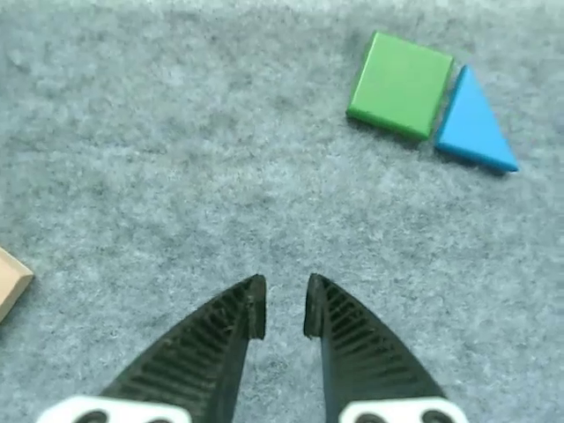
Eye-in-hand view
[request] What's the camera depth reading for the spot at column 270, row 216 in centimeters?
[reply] 17.0 cm
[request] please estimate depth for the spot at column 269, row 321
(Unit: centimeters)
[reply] 16.8 cm
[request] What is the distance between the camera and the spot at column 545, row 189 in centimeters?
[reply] 16.9 cm
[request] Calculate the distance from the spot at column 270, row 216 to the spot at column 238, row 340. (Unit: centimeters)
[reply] 7.4 cm
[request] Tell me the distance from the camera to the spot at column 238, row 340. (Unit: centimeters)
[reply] 10.3 cm
